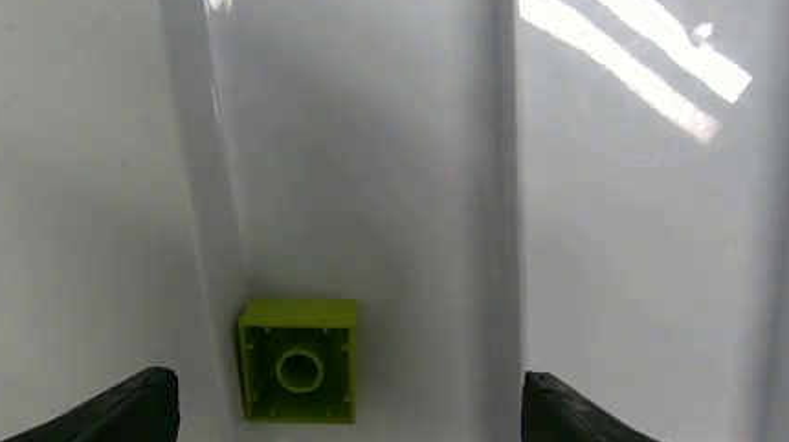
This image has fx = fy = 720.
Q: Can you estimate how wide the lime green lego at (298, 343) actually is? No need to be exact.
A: 0.03 meters
